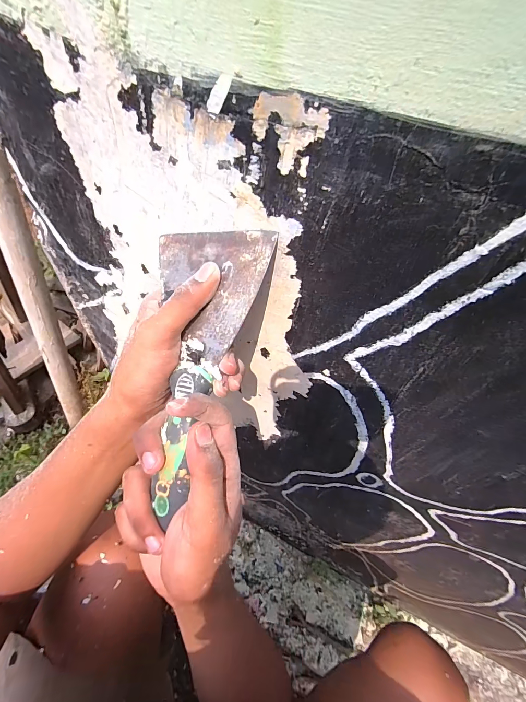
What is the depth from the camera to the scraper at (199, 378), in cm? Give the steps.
Opposite edges: (174, 234), (165, 531)
Actual size across the view ≈ 21.3 cm
Size in pixels = √((174 − 165)² + (531 − 234)²) = 297 px
Focal length ≈ 310 px
Distance from the camera = focal length × actual size ÷ size in pixels = 310 × 21.3 ÷ 297 = 22.2 cm
